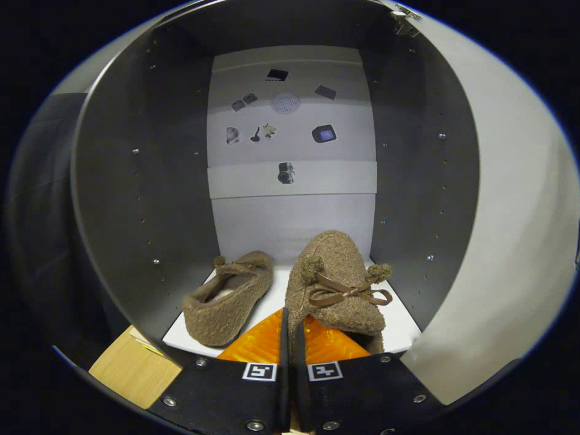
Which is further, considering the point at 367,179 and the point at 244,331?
the point at 367,179

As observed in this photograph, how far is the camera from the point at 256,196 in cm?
39.7

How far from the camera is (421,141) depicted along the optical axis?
0.644 ft

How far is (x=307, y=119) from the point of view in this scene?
358mm

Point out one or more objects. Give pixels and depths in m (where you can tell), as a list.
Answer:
- white shelf [404,332]: 0.186 m
- cabinet door [517,231]
- open shoe cabinet [138,200]: 0.197 m

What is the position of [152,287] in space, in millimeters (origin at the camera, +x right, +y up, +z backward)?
(-183, -103, -206)

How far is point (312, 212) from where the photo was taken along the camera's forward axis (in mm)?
399

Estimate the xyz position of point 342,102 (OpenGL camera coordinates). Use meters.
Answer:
(0.107, 0.276, -0.344)

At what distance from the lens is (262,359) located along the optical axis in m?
0.072

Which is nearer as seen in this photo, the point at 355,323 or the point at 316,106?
the point at 355,323

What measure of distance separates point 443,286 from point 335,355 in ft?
0.558

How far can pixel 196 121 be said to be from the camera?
31.9 centimetres

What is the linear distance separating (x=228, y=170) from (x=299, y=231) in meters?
0.205

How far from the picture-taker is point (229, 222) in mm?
416

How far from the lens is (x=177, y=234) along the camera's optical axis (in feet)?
0.927

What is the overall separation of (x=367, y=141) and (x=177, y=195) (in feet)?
1.205

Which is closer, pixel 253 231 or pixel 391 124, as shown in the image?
pixel 391 124

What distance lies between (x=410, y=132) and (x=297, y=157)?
0.715 ft
